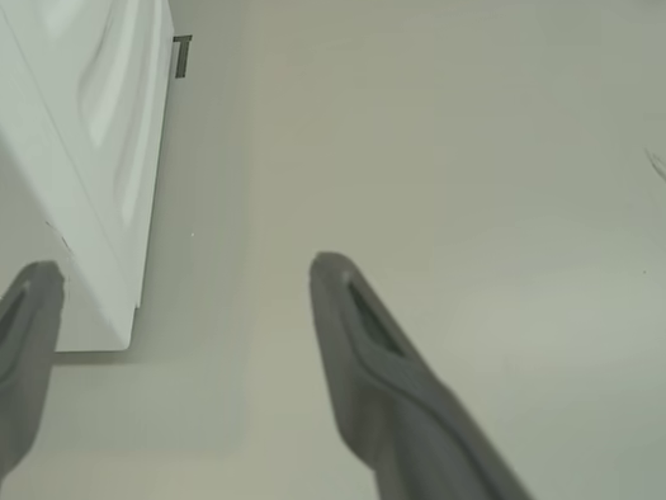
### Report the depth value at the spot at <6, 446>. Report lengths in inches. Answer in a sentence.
Along the camera's viewing axis, the spot at <6, 446> is 3.0 in out.

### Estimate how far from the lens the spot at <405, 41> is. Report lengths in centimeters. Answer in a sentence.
The range from the camera to the spot at <405, 41> is 72.4 cm.

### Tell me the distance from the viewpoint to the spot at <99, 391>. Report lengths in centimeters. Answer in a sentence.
The depth of the spot at <99, 391> is 49.5 cm.

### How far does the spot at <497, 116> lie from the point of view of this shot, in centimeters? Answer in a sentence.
In this image, the depth of the spot at <497, 116> is roughly 65.9 cm.

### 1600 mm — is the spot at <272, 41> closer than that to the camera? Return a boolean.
True

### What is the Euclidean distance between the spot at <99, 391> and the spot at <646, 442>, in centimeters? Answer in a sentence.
A straight line from the spot at <99, 391> to the spot at <646, 442> would be 39.5 cm long.

